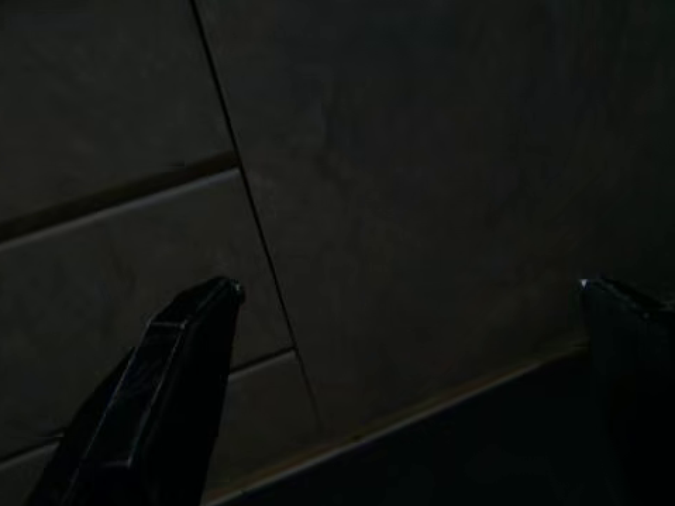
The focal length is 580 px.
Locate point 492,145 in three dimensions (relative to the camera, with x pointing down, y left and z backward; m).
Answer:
(-0.100, -0.143, -0.522)

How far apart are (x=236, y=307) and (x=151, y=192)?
0.34 m

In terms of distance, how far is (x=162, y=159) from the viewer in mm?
414

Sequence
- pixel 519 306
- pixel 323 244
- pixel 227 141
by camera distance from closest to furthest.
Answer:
1. pixel 227 141
2. pixel 323 244
3. pixel 519 306

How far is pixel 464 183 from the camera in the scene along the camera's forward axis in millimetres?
546

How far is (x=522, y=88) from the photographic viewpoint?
484 mm

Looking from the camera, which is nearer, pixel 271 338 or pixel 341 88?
pixel 341 88

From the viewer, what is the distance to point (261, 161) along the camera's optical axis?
443 mm

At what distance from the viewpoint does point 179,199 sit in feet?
1.45

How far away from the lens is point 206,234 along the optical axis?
0.48m

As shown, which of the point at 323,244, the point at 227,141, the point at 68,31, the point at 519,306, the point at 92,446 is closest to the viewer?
the point at 92,446

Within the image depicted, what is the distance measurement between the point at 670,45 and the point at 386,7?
0.30 metres

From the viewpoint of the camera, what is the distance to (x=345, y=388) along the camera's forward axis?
2.446 feet

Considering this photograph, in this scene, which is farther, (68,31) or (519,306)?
(519,306)

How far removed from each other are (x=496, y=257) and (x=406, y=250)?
0.13m

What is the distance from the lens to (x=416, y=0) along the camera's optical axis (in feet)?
1.29

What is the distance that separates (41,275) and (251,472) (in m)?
0.49

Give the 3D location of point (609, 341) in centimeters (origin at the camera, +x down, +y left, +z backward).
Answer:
(1.5, -4.7, -9.8)

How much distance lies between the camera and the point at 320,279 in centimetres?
57.0

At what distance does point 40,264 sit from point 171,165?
0.411 ft

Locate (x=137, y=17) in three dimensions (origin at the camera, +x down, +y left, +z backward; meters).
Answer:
(-0.139, 0.118, -0.341)

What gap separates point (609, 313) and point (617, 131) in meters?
0.55

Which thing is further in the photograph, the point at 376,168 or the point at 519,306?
the point at 519,306
